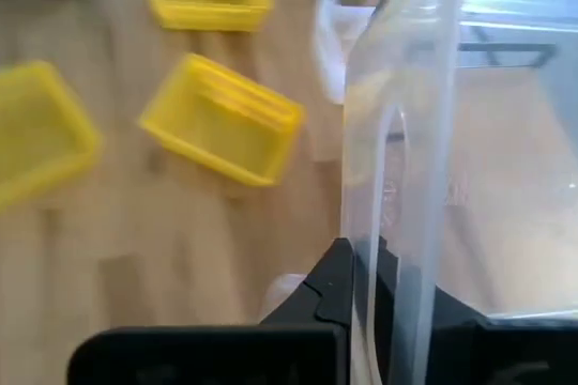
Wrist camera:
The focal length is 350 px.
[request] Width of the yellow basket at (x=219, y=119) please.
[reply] approximately 16.0 centimetres
